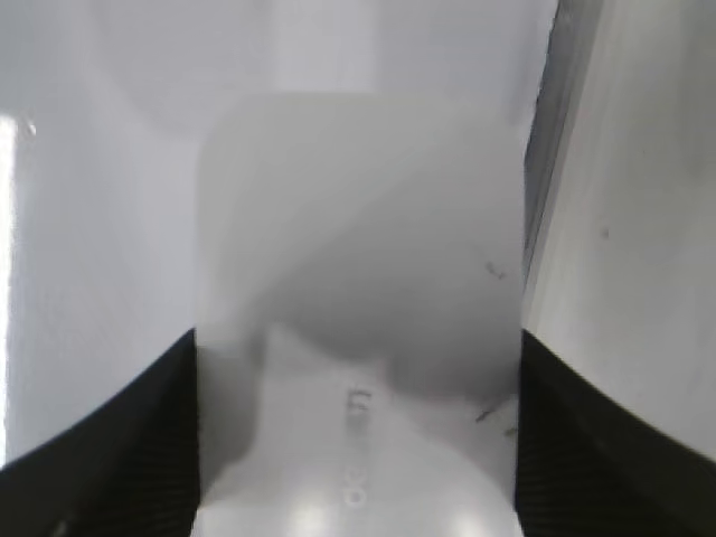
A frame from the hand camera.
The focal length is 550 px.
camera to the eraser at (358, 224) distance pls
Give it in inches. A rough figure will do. 4
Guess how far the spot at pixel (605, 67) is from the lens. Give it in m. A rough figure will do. 0.25
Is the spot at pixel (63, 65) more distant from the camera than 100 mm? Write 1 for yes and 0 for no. 1
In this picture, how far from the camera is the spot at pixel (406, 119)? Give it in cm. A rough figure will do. 10
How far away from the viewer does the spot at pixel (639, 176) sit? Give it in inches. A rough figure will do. 10
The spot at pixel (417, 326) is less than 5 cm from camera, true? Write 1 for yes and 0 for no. 0
